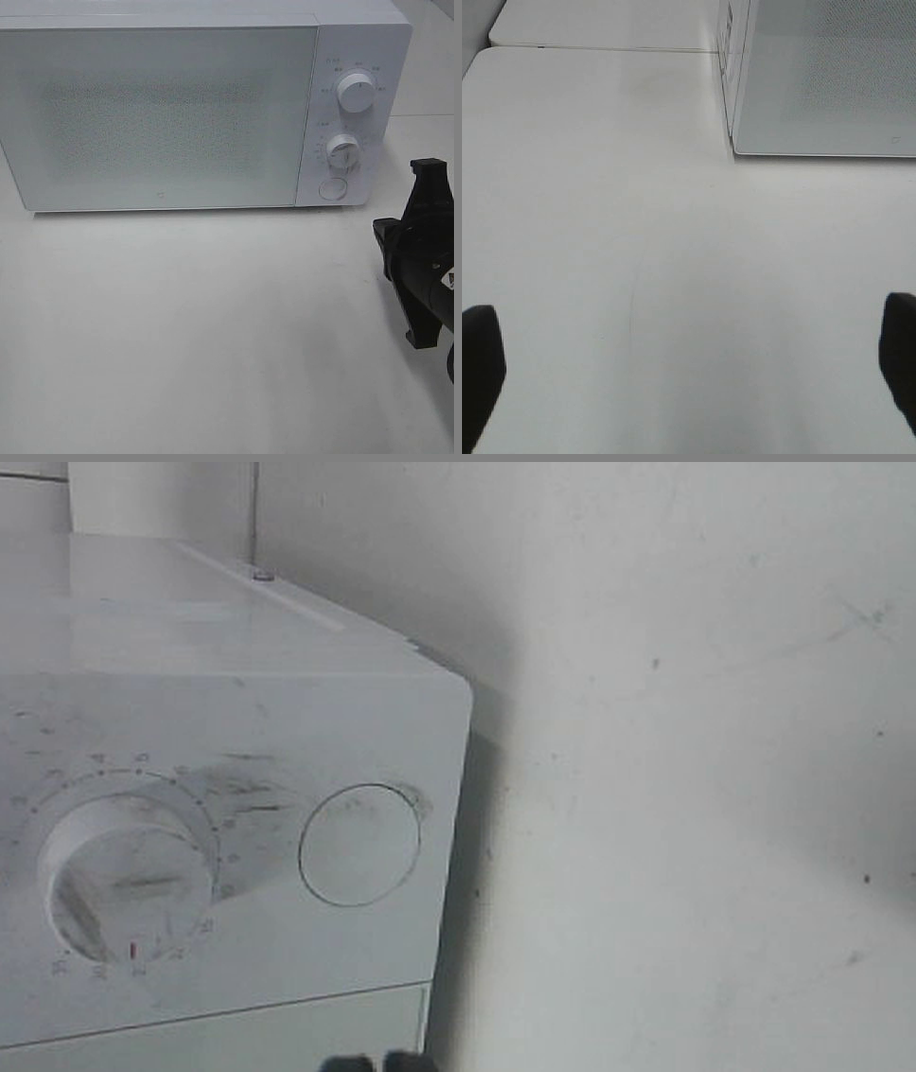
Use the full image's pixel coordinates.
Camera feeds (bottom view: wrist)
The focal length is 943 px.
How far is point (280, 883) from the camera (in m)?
0.248
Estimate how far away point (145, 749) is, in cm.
22.0
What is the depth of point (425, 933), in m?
0.275
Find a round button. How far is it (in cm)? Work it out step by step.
Pixel: (358, 848)
Edge pixels: (359, 784), (359, 906)
Size in the image = 906 - 784 = 122 px
True size ≈ 3.5 cm
Distance from the camera = focal length * true size / size in the image = 943 * 3.5 / 122 = 27.1 cm
